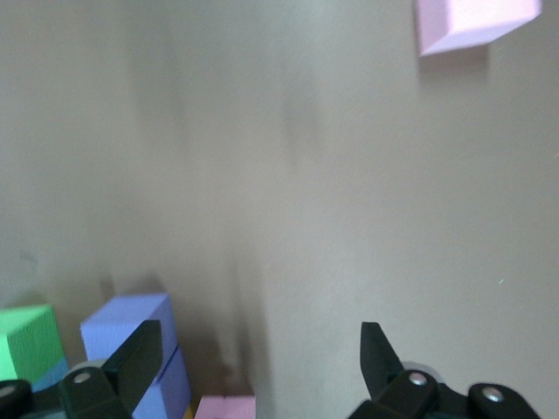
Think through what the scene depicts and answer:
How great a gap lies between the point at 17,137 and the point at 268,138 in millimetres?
245

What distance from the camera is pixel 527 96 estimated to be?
308 millimetres

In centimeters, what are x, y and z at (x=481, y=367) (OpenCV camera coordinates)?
(21.2, 16.4, 35.6)

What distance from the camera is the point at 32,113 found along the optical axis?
324 millimetres

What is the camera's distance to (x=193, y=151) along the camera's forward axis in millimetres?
325

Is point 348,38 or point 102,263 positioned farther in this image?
point 102,263

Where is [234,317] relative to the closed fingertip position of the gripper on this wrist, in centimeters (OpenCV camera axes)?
(-4.0, 4.7, 19.0)

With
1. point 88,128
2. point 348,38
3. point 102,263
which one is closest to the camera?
point 348,38

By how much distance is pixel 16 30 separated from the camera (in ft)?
1.018

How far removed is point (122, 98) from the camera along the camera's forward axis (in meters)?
0.318

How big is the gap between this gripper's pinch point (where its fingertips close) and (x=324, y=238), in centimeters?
18.4

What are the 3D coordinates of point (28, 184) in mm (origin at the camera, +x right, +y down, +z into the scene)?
(-254, -29, 336)

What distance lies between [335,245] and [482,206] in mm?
147

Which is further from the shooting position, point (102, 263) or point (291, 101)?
point (102, 263)

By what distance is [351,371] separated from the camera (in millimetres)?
361

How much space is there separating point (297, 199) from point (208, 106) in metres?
0.122

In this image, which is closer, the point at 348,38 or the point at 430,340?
the point at 348,38

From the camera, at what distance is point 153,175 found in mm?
330

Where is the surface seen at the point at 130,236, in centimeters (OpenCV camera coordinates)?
(-15.4, 2.4, 34.2)

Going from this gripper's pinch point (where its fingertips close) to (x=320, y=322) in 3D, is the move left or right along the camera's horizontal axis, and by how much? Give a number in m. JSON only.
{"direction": "right", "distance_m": 0.050}

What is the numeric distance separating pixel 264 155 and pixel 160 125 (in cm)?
10.3

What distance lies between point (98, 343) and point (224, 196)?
0.170 m

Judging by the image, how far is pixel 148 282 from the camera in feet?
1.150

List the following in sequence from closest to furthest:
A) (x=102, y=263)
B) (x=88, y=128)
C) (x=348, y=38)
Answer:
(x=348, y=38) < (x=88, y=128) < (x=102, y=263)

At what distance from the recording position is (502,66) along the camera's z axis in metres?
0.305

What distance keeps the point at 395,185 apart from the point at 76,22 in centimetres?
33.3

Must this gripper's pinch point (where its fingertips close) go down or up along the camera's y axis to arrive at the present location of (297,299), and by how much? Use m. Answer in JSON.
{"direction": "down", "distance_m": 0.027}
